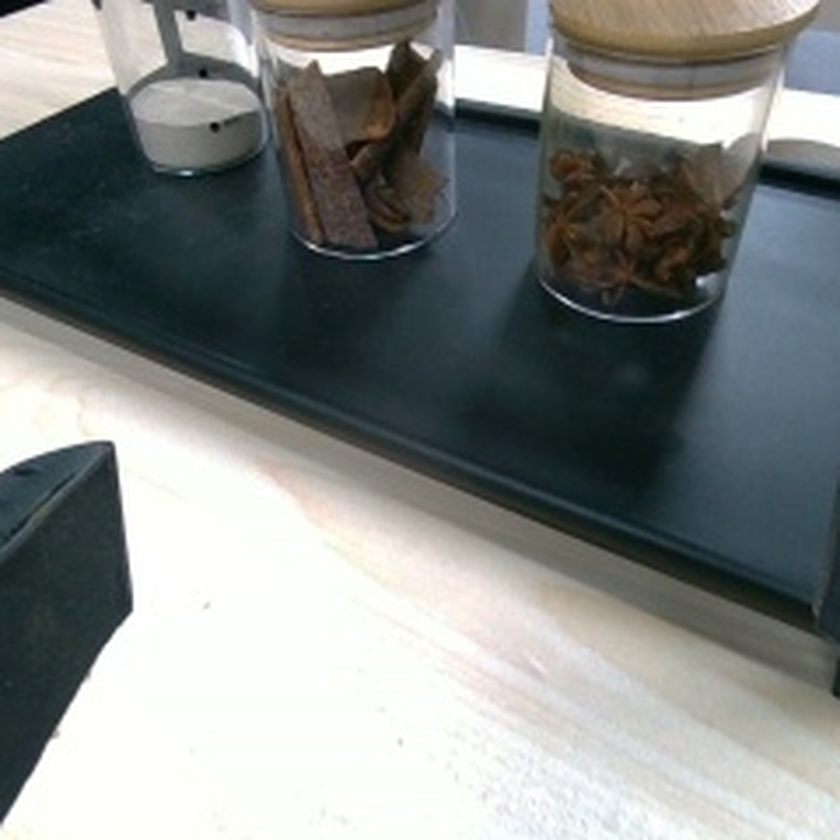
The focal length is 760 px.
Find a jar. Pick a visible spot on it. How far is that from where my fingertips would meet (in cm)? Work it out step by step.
Where the fingertips would meet: at (458, 465), depth ≈ 11.2 cm
Jar: at (670, 64), depth ≈ 18.3 cm
Forward = object depth - fingertip depth = 18.3 - 11.2 = 7.1 cm
Right of the fingertips ≈ 5.7 cm
Down from the fingertips ≈ -9.3 cm
Total distance = √(forward² + right² + down²) = √(7.1² + 5.7² + (-9.3)²) = 13.0 cm
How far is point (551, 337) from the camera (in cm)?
23.6
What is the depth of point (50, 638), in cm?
6.7
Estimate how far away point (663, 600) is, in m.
0.180
